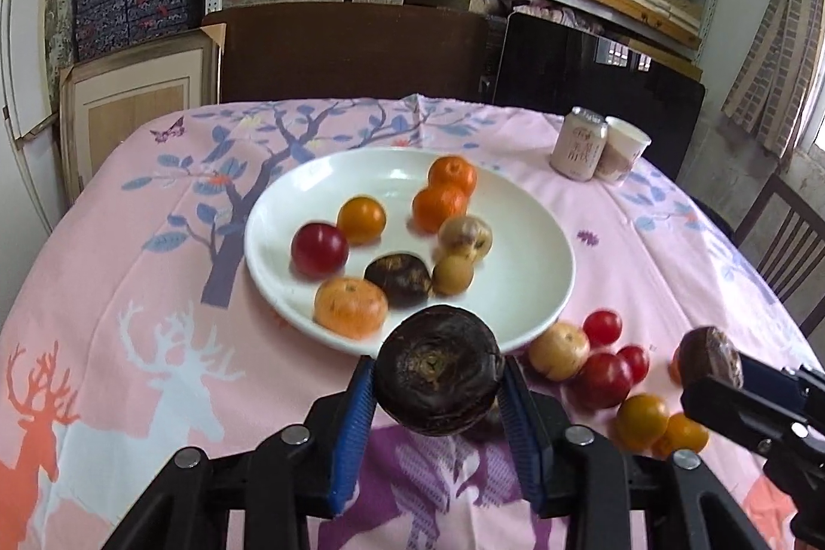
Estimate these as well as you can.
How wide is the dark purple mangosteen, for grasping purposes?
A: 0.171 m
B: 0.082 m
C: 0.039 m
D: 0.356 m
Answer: C: 0.039 m
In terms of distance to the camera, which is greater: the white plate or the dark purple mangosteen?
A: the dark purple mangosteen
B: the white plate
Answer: B: the white plate
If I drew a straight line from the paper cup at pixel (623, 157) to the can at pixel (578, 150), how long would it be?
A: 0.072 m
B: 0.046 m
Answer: A: 0.072 m
